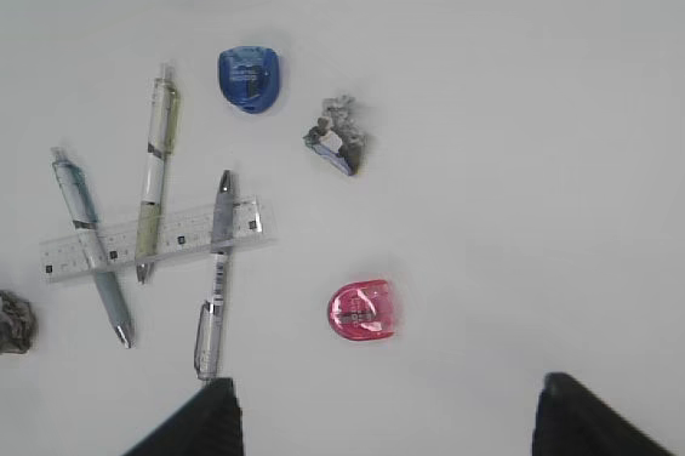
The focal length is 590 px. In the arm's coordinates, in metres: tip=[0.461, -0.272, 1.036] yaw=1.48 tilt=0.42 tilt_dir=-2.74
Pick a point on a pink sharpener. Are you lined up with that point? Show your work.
Pink sharpener: pixel (361, 309)
Spot straight below the gripper: (462, 285)
Error right in the image ~ -0.060 m
Error up in the image ~ -0.014 m
Image right, in the arm's axes = (cos(yaw), sin(yaw)) = (cos(1.48), sin(1.48)) = (0.091, 0.996)
Image up, in the arm's axes = (-sin(yaw), cos(yaw)) = (-0.996, 0.091)
Move = error right * image right + error up * image up = -0.060 * (0.091, 0.996) + (-0.014) * (-0.996, 0.091) = (0.008, -0.061) m
New position = tip + move = (0.461, -0.272) + (0.008, -0.061) = (0.469, -0.333) m
Length of the move = sqrt(0.008**2 + (-0.061)**2) = 0.062 m
Lined up (within 0.02 m)? 0.062 >= 0.02, so no
